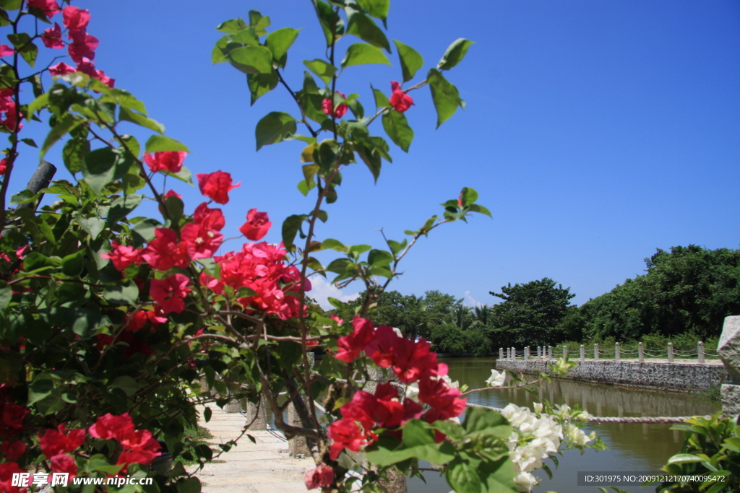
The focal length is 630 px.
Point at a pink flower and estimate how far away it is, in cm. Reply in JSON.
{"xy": [165, 250], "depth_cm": 73.9}
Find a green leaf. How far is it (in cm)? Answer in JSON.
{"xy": [443, 96], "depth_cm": 73.9}
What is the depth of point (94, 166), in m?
0.741
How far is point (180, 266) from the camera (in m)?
0.751
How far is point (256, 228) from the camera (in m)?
0.845
